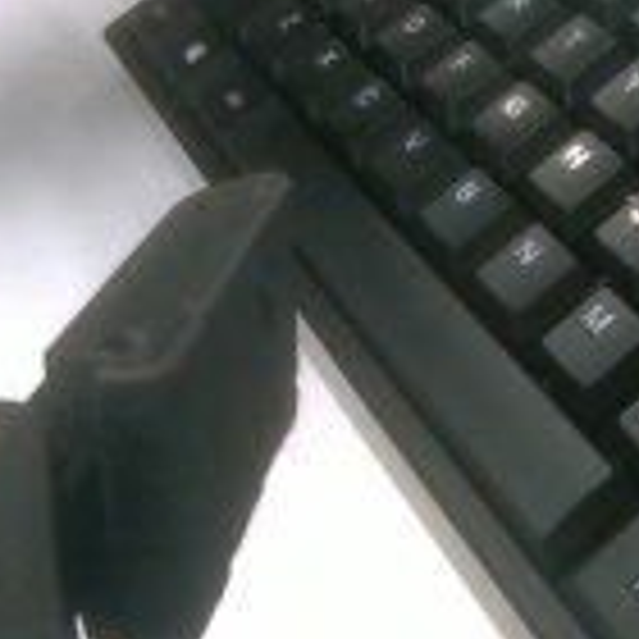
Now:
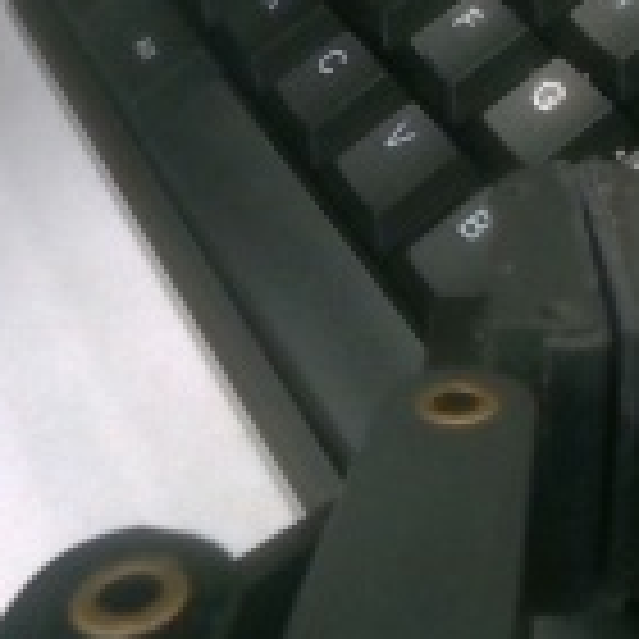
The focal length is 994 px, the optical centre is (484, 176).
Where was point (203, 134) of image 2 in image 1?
[276, 153]
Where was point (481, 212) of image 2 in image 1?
[470, 184]
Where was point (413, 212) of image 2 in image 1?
[423, 190]
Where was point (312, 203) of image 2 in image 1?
[355, 190]
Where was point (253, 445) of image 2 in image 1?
[315, 368]
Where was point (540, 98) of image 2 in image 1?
[511, 109]
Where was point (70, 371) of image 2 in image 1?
hidden
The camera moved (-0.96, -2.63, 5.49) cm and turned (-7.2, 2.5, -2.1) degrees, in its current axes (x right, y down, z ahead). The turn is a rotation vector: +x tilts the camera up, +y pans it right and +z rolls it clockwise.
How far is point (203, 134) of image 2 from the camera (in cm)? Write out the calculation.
Match in image 1: (276, 153)
Lens distortion: small
Without the rotation = (276, 153) rotated by (7.2, -2.5, 2.1) degrees = (231, 17)
Disparity in y = 17 - 134 = -117 px
Pixels from centre = 17 - 176 = -159 px
Depth = (focal length * move down - pixels from centre * move ahead) / disparity = (994 * (-2.63) - (-159) * 5.49) / (-117) = (-2614.22 - (-872.91)) / (-117) = -1741.31 / (-117) = 14.9 cm
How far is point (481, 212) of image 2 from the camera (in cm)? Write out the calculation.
Match in image 1: (470, 184)
Lens distortion: small
Without the rotation = (470, 184) rotated by (7.2, -2.5, 2.1) degrees = (428, 57)
Disparity in y = 57 - 212 = -155 px
Pixels from centre = 57 - 176 = -119 px
Depth = (focal length * move down - pixels from centre * move ahead) / disparity = (994 * (-2.63) - (-119) * 5.49) / (-155) = (-2614.22 - (-653.31)) / (-155) = -1960.91 / (-155) = 12.7 cm
